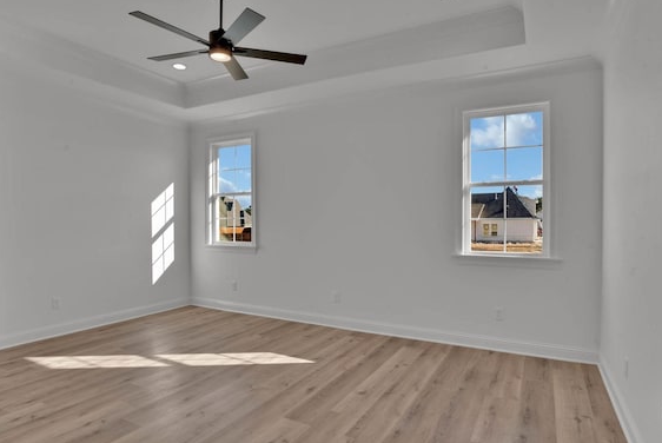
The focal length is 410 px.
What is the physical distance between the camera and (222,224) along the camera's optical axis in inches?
232

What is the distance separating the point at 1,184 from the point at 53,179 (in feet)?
1.60

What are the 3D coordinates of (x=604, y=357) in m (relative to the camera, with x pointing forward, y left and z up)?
(3.21, -2.18, -1.08)

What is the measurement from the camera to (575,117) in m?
3.61

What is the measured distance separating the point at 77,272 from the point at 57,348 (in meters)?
0.95

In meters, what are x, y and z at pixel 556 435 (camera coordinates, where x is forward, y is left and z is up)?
(2.33, -1.30, -1.23)

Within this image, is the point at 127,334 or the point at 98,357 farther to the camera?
the point at 127,334

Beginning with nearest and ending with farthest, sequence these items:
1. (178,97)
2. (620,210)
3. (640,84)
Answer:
(640,84) < (620,210) < (178,97)

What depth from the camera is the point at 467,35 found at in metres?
3.53

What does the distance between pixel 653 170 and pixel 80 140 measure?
5175mm

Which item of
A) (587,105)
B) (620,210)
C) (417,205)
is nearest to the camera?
(620,210)

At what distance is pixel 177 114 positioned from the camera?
220 inches

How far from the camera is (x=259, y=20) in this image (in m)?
2.74

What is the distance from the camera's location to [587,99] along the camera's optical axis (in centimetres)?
357

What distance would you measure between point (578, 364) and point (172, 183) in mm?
5220

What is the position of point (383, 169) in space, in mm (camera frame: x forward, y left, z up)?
(4489, -575, 571)

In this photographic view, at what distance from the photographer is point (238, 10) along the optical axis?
11.5 ft

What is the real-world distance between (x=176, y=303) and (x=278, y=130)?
2.82 metres

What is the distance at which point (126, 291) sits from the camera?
5147mm

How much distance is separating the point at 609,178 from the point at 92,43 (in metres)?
4.81

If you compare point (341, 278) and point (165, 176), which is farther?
point (165, 176)

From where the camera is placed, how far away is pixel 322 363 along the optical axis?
354 centimetres
